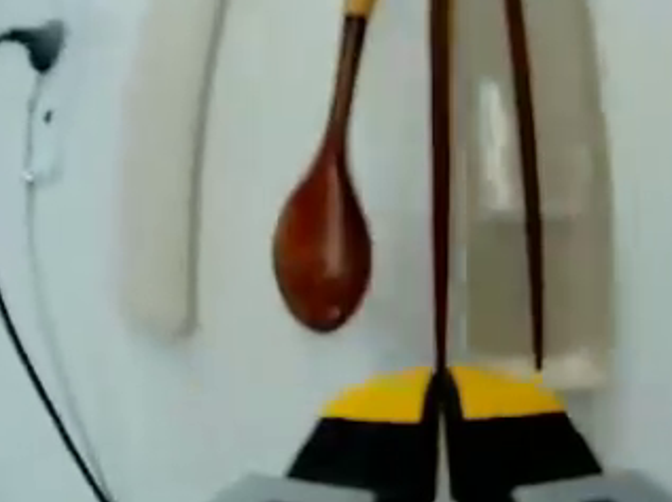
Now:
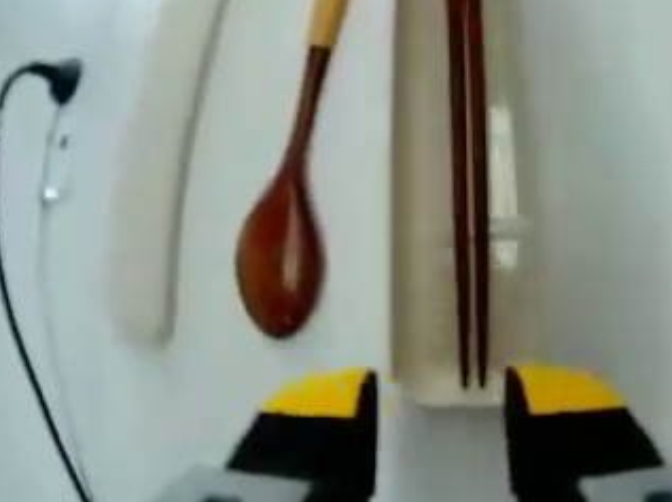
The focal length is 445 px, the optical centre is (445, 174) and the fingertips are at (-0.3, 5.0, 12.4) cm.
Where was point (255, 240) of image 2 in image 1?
[295, 228]
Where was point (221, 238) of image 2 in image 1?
[247, 225]
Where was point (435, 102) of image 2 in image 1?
[486, 80]
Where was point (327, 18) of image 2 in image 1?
out of view
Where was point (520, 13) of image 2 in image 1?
out of view
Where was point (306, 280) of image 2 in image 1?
[353, 271]
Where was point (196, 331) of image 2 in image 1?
[221, 323]
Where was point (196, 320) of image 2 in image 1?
[221, 312]
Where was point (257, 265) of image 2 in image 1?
[298, 256]
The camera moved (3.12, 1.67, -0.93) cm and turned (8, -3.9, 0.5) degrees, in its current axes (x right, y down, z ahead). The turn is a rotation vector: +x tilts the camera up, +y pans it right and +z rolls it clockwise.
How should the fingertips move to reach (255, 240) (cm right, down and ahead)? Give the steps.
Same point in image 1: (295, 228)
Lens distortion: too large to triangulate
Depth by eye ≈ 16.7 cm
Right of the camera ≈ -7.7 cm
Down from the camera ≈ 2.7 cm
Offset = (right, down, depth) - fingertips = (-7.7, 2.7, 16.7) - (-0.3, 5.0, 12.4) = (-7.4, -2.3, 4.3) cm
Between the fingers? no
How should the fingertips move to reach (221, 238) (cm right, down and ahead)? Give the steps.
Same point in image 1: (247, 225)
Lens distortion: too large to triangulate
Depth by eye ≈ 18.3 cm
Right of the camera ≈ -10.2 cm
Down from the camera ≈ 2.9 cm
Offset = (right, down, depth) - fingertips = (-10.2, 2.9, 18.3) - (-0.3, 5.0, 12.4) = (-9.9, -2.1, 5.9) cm
Between the fingers? no
